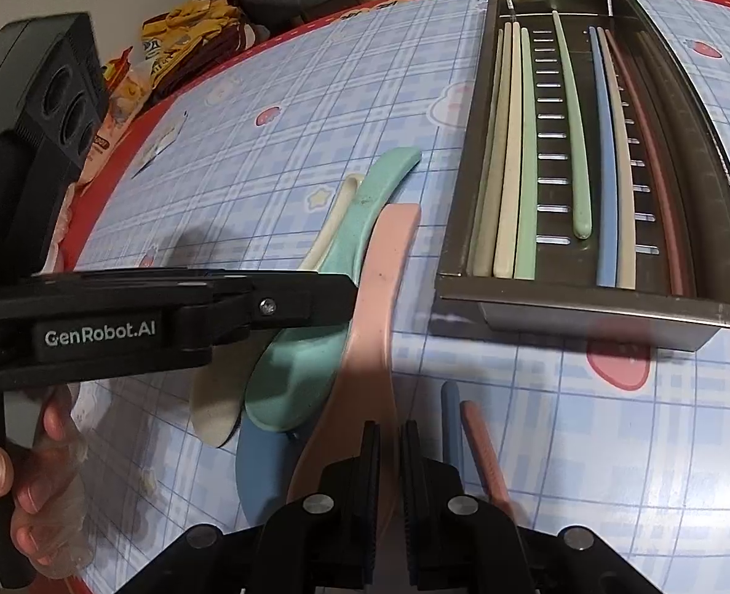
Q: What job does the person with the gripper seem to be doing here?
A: Sorting utensils
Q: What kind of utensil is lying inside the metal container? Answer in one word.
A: Chopsticks
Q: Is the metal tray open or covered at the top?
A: The metal tray is open at the top.
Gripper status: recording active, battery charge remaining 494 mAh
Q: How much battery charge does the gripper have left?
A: 494 mAh
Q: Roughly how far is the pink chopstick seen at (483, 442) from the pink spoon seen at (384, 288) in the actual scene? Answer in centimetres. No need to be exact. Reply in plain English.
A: The estimated distance from the pink spoon seen at (384, 288) to the pink chopstick seen at (483, 442) is 7 centimeters.
